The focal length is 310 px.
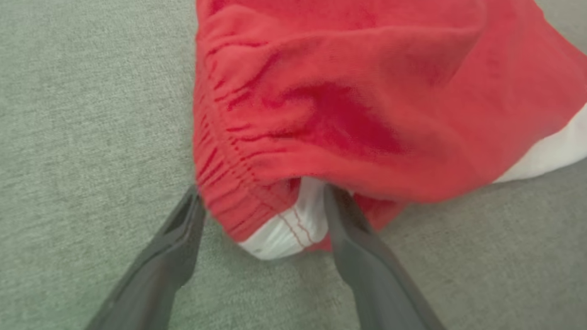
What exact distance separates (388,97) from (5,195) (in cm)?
14.1

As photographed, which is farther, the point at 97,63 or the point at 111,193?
the point at 97,63

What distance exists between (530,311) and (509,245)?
1.04 inches

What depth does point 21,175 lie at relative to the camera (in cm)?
10.6

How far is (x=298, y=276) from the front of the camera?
10.6 centimetres

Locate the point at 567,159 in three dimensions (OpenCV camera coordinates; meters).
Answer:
(0.148, -0.003, 0.173)

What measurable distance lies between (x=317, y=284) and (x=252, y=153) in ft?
0.18

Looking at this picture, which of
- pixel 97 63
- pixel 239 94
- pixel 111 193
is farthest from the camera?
pixel 97 63

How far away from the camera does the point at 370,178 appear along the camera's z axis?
0.09 metres

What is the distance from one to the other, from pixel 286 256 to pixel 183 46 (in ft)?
0.42

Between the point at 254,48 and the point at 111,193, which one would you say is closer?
the point at 254,48

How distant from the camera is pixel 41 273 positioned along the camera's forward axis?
89mm

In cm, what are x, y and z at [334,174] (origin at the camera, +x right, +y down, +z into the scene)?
(1.1, 0.3, 8.5)

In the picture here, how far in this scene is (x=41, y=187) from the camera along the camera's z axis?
105mm

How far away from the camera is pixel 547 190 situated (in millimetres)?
155

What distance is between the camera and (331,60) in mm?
88

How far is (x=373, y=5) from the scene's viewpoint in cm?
13.1

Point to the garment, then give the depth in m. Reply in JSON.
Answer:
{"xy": [363, 56], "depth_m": 0.090}
